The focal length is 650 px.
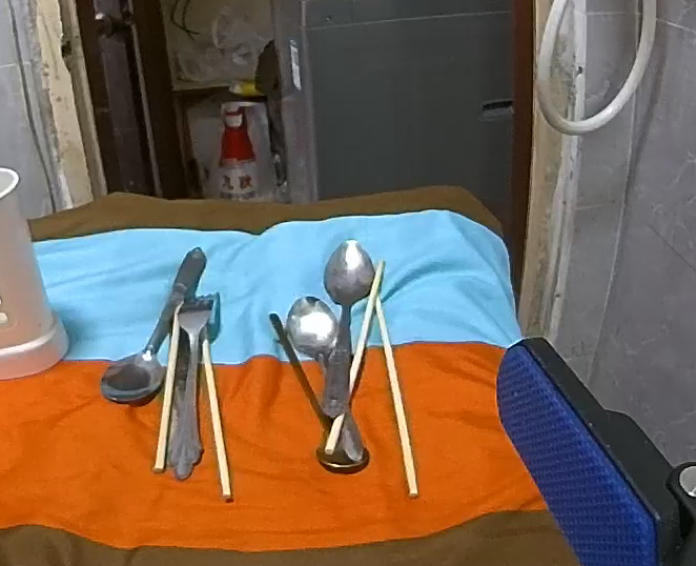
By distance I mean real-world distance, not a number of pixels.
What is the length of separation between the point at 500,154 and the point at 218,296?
999 mm

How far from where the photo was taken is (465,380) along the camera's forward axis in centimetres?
39.8

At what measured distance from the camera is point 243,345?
42.9 cm

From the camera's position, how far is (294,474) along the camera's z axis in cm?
33.8

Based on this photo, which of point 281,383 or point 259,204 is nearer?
point 281,383

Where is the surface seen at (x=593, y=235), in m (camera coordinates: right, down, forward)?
(0.399, -0.062, 0.996)

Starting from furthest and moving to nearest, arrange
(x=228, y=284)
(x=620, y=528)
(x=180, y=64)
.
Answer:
1. (x=180, y=64)
2. (x=228, y=284)
3. (x=620, y=528)

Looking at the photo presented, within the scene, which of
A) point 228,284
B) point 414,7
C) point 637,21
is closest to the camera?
point 228,284

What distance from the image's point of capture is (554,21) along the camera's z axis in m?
0.70

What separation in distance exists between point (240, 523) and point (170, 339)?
173mm

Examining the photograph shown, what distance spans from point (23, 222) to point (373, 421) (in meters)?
0.24

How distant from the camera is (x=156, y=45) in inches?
73.13

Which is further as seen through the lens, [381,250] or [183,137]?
[183,137]

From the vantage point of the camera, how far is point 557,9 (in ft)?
2.26

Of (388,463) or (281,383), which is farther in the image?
(281,383)

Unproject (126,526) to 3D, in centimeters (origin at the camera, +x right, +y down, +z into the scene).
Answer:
(-10.4, 12.7, 29.7)

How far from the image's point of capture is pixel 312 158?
128.9cm

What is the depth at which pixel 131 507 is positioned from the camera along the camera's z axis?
12.17 inches

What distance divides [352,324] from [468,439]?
130 mm

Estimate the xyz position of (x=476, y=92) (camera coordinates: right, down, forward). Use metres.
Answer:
(0.269, -0.373, 1.256)

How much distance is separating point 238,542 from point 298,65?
108.4 cm

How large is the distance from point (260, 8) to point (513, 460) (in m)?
1.85

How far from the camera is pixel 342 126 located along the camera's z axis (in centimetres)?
122.8
